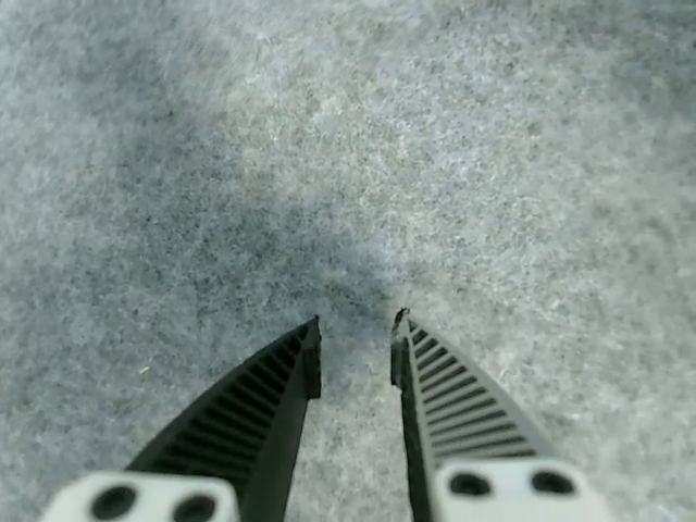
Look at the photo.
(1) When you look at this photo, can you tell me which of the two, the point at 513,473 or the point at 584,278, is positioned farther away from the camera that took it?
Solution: the point at 584,278
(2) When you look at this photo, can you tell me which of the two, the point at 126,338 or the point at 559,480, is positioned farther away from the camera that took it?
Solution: the point at 126,338
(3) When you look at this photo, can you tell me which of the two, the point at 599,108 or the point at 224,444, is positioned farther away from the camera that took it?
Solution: the point at 599,108
